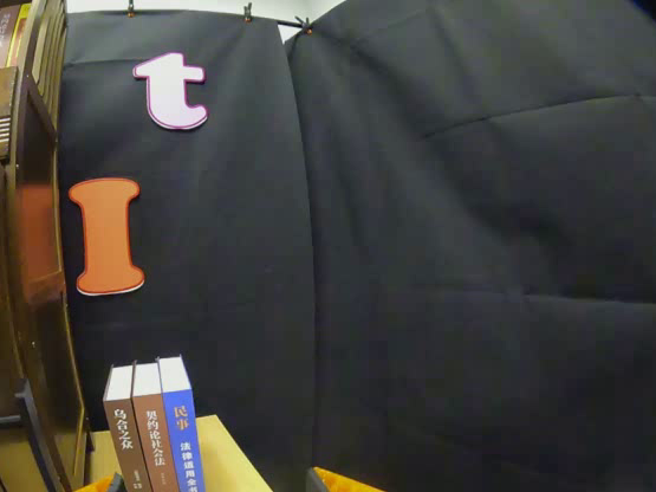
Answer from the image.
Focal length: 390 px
1. Would you say the spot at (x=286, y=187) lies more than 50 centimetres from where the camera is?
Yes
2. Is the camera more than 60 centimetres away from the spot at (x=336, y=395)?
Yes
3. Depth estimate for the spot at (x=246, y=150), please. I need it in cm. Just the number.
106.8
